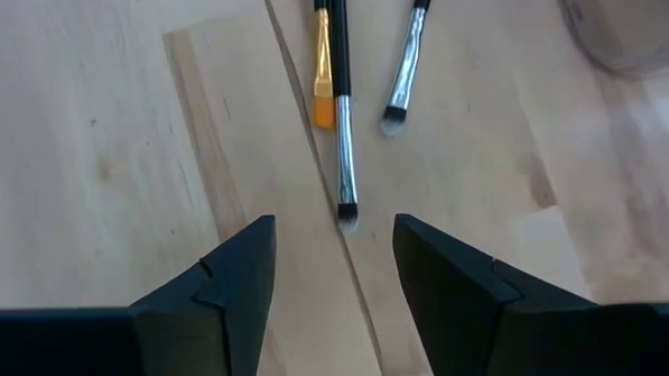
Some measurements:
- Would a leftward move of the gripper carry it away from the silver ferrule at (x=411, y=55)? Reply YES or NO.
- YES.
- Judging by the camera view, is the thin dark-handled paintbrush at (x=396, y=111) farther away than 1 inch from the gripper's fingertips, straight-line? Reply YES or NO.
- YES.
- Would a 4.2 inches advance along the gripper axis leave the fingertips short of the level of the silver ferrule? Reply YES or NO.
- NO.
